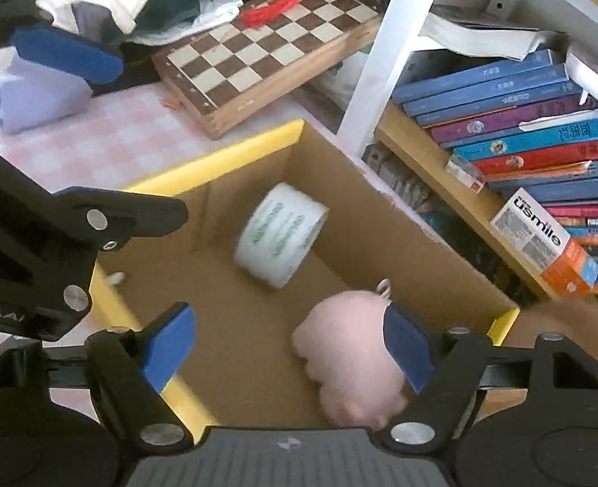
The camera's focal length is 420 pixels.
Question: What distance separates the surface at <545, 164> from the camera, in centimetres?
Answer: Roughly 43.9 cm from the viewpoint.

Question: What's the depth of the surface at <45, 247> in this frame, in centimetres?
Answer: 9.8 cm, roughly.

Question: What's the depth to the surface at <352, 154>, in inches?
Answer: It's 21.6 in away.

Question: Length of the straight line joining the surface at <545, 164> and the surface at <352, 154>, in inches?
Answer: Best guess: 9.8 in.

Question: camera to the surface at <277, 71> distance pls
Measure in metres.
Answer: It's roughly 0.459 m from the lens.

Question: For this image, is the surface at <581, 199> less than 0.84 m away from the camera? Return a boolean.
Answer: True

